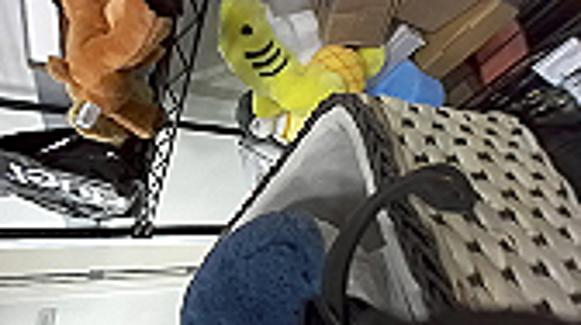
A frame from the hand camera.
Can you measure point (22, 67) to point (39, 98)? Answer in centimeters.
approximately 9.4 centimeters
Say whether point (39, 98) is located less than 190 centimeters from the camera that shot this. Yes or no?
yes
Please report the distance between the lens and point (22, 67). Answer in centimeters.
approximately 68.2 centimeters
